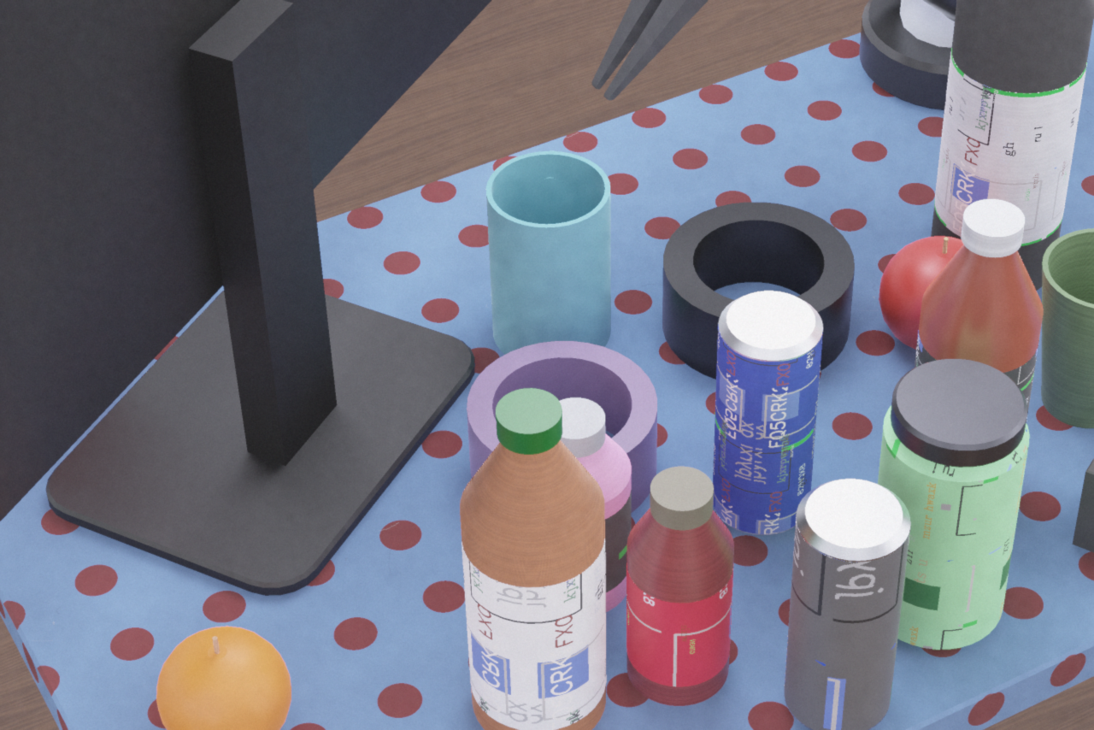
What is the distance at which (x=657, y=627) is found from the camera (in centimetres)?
116.3

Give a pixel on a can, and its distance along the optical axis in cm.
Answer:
[765,410], 121.9 cm

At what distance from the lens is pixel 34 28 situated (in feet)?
3.387

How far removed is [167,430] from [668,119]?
1.377 feet

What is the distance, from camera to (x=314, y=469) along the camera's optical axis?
131.6 centimetres

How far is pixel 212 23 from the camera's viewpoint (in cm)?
116.3

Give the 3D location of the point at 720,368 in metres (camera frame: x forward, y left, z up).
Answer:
(1.225, -0.089, -0.002)

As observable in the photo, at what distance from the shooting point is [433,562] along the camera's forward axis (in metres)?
1.276

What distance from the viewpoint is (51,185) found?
108.0cm

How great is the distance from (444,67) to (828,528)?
6.264ft

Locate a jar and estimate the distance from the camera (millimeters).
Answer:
(955, 495), 1141 millimeters

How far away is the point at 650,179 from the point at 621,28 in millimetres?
169

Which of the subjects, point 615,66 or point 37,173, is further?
point 615,66

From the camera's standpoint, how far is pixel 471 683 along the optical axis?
118.8 centimetres

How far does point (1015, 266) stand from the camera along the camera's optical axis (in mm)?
1189

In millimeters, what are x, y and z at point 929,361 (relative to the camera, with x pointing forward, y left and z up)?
(1223, -196, 2)

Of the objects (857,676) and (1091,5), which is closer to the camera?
(857,676)

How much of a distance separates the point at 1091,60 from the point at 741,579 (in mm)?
539

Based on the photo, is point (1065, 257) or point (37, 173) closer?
point (37, 173)
